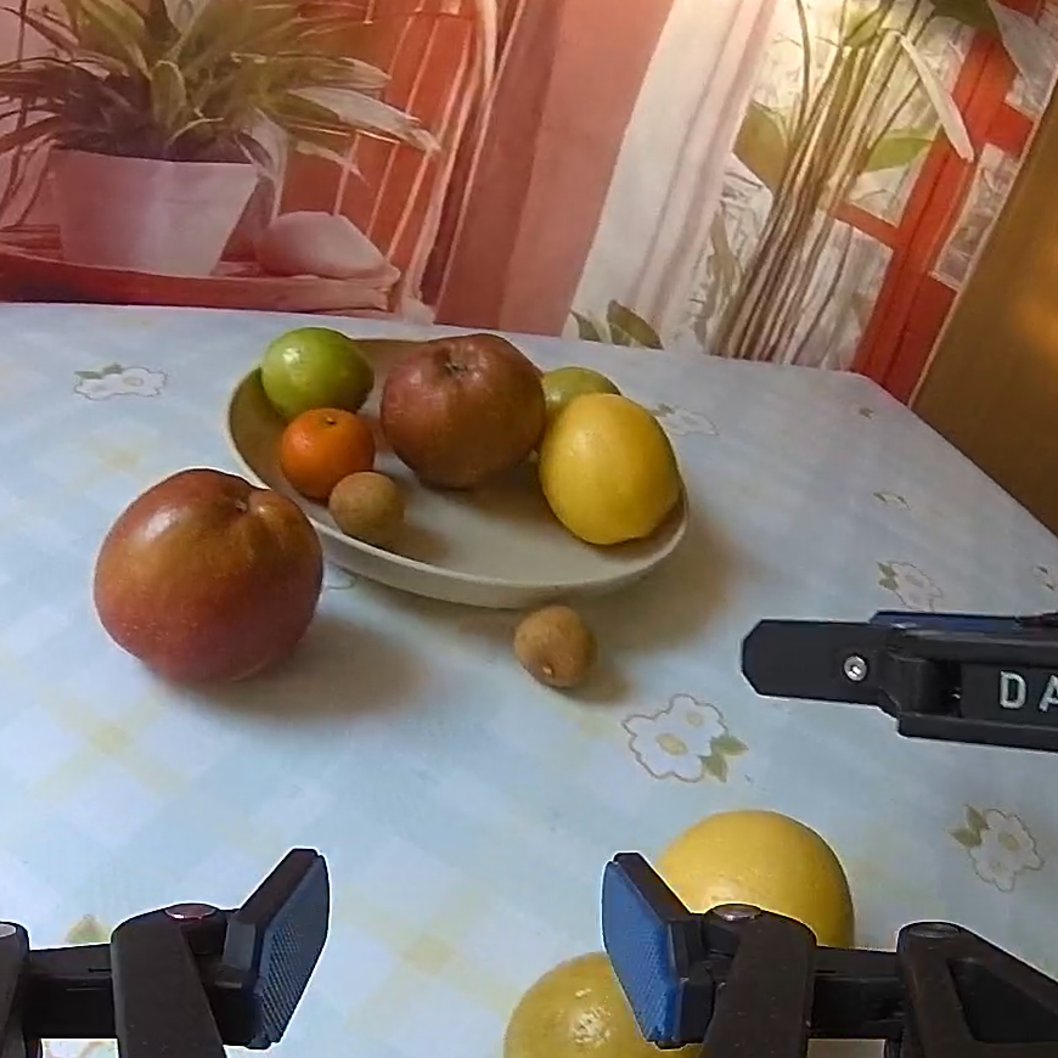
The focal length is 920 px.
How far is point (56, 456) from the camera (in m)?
0.345
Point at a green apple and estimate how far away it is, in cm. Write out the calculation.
Pixel: (311, 369)
Edge pixels: (260, 378), (369, 364)
Size in pixels = √((369 − 260)² + (378 − 364)²) = 110 px
Real size ≈ 4.6 cm
Distance from the camera = focal length × real size ÷ size in pixels = 920 × 4.6 ÷ 110 = 38.5 cm
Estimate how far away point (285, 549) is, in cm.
25.2
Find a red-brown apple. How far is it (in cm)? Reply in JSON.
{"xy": [210, 566], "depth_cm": 24.0}
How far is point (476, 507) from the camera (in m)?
0.371
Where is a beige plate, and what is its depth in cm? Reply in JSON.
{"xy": [494, 544], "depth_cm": 35.6}
